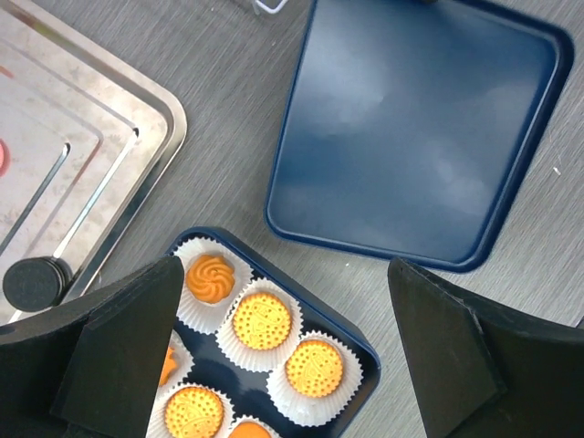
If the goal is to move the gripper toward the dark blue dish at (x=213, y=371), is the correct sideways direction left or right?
left
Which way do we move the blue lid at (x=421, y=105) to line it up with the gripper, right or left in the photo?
left
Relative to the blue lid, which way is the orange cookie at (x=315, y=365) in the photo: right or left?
left
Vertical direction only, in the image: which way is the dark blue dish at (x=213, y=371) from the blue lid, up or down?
down
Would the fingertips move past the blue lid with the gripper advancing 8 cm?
no
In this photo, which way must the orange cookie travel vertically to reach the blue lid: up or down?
up
